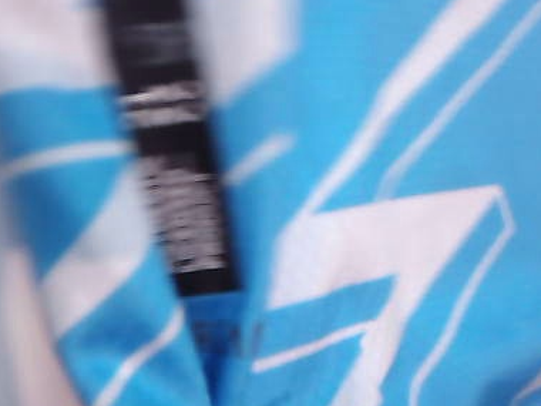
Query: Give me the difference in range between pixel column 442, row 341 and pixel column 316, row 402, the first being farther. Answer in a sentence.
Result: Compared with pixel column 316, row 402, pixel column 442, row 341 is farther from the lens by 0.021 metres.
Query: Give me the difference in range between pixel column 487, row 274 and pixel column 348, row 222, the first being farther. Answer in a sentence.
Result: Compared with pixel column 348, row 222, pixel column 487, row 274 is farther from the lens by 0.026 metres.
Query: Work out how far the blue cloth at column 397, row 255 is from the camera's viewpoint. Answer in a sentence.
Result: Seen from the camera, the blue cloth at column 397, row 255 lies at a depth of 0.138 metres.
Query: Find the distance between pixel column 372, row 366 and the camera. Answer in a sentence.
Result: The camera sees pixel column 372, row 366 at a depth of 0.130 metres.
Query: How far is the blue cloth at column 397, row 255 located from pixel column 380, row 114? Answer in a sentence.
Result: The real-world distance between the blue cloth at column 397, row 255 and pixel column 380, row 114 is approximately 0.030 metres.
Query: How far back from the lens is pixel column 343, row 376? Answer in a sentence.
Result: The distance from the camera to pixel column 343, row 376 is 0.125 metres.
Query: What's the range from the camera to pixel column 380, row 114? Answer in a sentence.
Result: The estimated depth of pixel column 380, row 114 from the camera is 0.139 metres.
